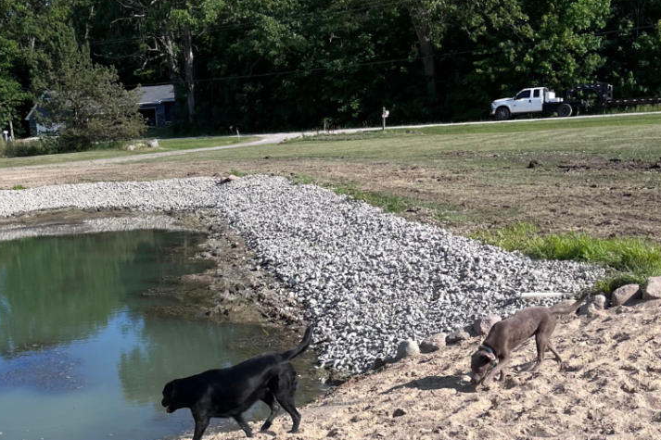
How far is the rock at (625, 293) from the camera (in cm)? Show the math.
Edge pixels: (610, 300), (640, 290)
Actual size ≈ 29.2 cm
Size in pixels = sqrt((640 - 610)^2 + (300 - 290)^2) = 32 px
Focal length ≈ 850 px
Distance = focal length * actual size / size in pixels = 850 * 29.2 / 32 = 775.6 cm
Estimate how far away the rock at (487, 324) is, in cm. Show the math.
Edge pixels: (495, 314), (475, 335)
Actual size ≈ 27.2 cm
Size in pixels = sqrt((495 - 475)^2 + (335 - 314)^2) = 29 px
Distance = focal length * actual size / size in pixels = 850 * 27.2 / 29 = 797.2 cm
